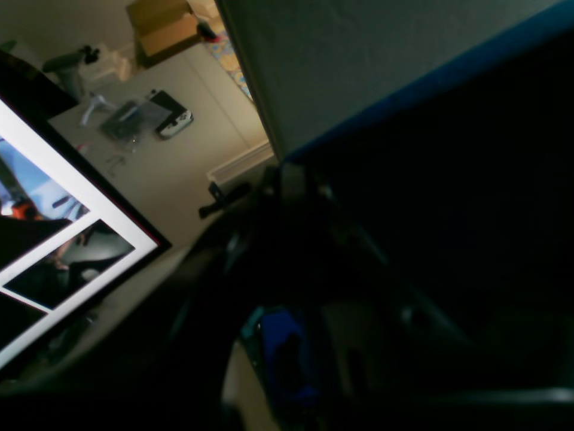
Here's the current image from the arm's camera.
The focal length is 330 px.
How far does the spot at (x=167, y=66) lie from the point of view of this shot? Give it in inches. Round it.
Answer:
46 inches
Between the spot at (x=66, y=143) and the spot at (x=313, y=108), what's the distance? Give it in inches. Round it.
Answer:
14 inches
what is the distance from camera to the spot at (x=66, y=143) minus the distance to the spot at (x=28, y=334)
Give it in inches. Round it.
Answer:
-2 inches
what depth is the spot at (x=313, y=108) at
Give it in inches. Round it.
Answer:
21 inches
